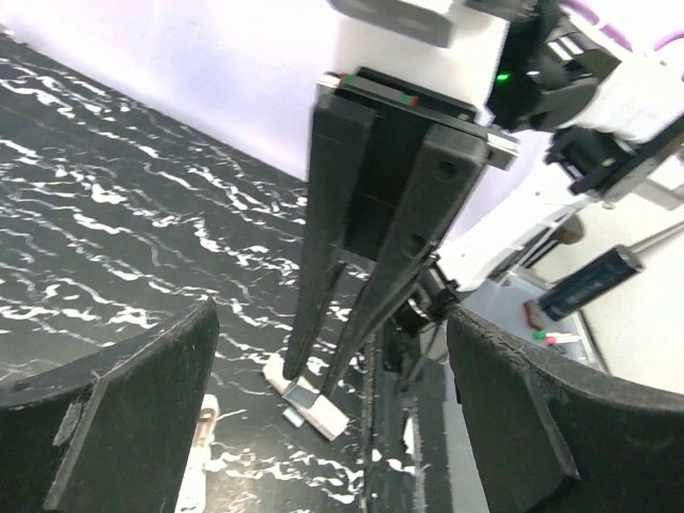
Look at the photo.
Input: Tell me the distance from the viewpoint to the spot at (290,90). Use millimeters. A rough figure will do. Return JSON.
Output: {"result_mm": 724}
Input: I need the actual distance from the spot at (342,416) to the spot at (184,145), not the on-screen one. Use millimeters. A rough figure will do. Return JSON.
Output: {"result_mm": 500}
Input: which is deeper the spot at (342,416) or the spot at (431,327)
Return JSON.
Output: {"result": "spot at (431,327)"}
Input: Report the depth value at the spot at (447,455). Use millimeters. A rough figure will do. Return JSON.
Output: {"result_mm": 571}
Input: Which has more distance from the camera: the spot at (444,406) or the spot at (572,28)? Return JSON.
Output: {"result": "spot at (444,406)"}
Input: Quick one: depth of the spot at (184,145)? Use millimeters. A rough figure will do. Return JSON.
Output: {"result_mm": 700}
Input: How far is the spot at (447,455) to the spot at (444,406)? Use millimeters. A rough figure will do. Return JSON.
Output: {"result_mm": 72}
